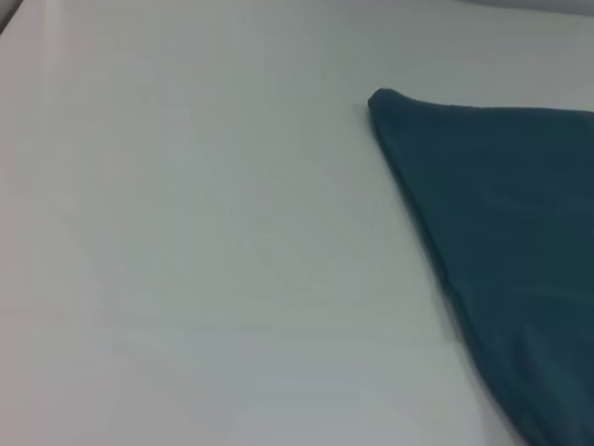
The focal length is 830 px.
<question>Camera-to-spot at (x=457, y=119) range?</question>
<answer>61.3 cm</answer>
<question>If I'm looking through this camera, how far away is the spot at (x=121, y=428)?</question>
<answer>31.5 cm</answer>
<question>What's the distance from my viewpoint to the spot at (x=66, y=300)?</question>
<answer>37.9 cm</answer>
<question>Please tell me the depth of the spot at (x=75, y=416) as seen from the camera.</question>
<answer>31.7 cm</answer>
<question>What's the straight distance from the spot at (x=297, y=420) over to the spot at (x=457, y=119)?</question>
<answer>34.2 cm</answer>
